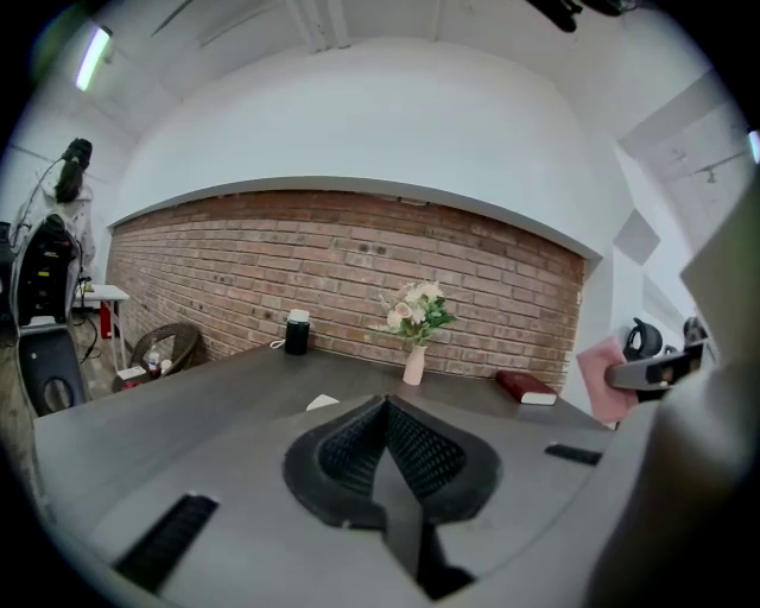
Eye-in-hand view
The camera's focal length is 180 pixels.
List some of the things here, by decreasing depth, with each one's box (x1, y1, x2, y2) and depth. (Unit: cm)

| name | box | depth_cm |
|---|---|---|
| black bottle | [284, 309, 310, 355] | 57.8 |
| pink vase | [403, 346, 428, 386] | 54.7 |
| flower bouquet | [370, 283, 456, 385] | 47.1 |
| dark red book | [495, 370, 557, 406] | 47.0 |

